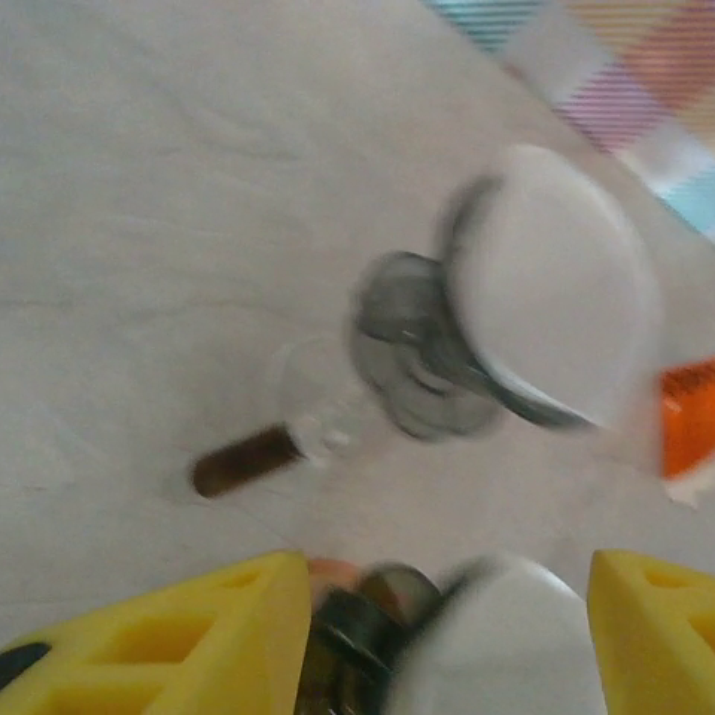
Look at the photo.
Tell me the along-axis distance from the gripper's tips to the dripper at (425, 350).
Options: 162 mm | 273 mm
162 mm
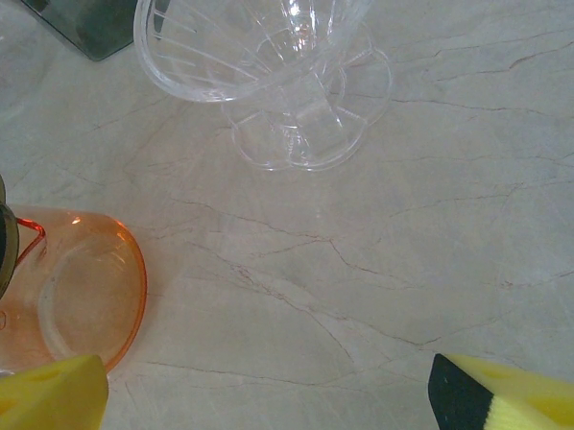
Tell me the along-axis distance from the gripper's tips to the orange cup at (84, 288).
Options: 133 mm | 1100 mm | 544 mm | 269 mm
133 mm
